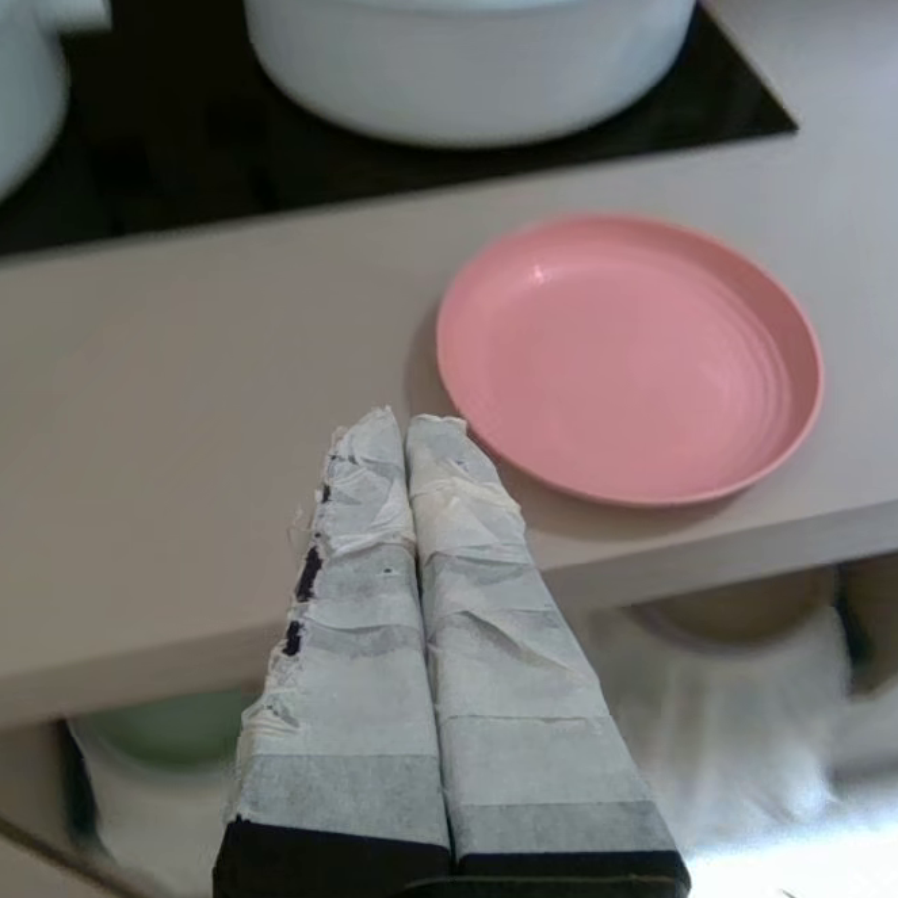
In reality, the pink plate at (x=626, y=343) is 0.192 m wide.
